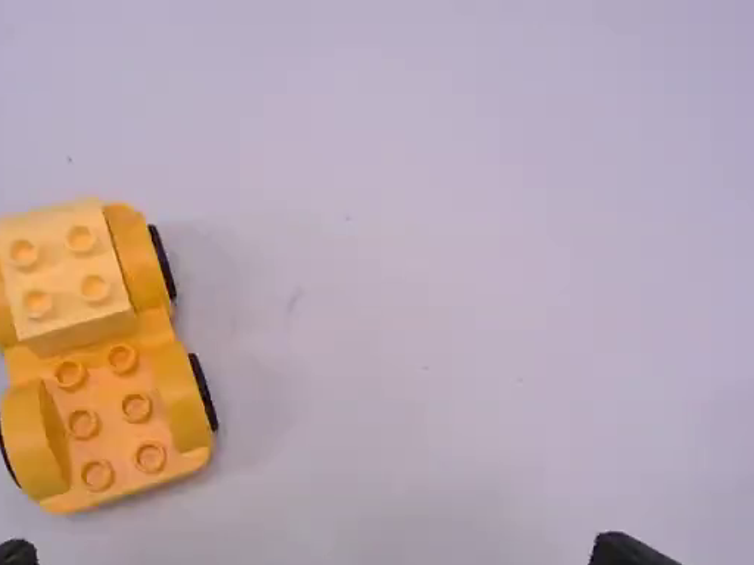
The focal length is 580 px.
<question>To push the yellow car off the nearer of the photo's left and right edges, which side of it do I poke, left or right?
a) right
b) left</question>
<answer>a)</answer>
<question>If the yellow car were slid sideways to the nearer side edge of the photo, which edge would it reach, right or left?
a) left
b) right</question>
<answer>a)</answer>
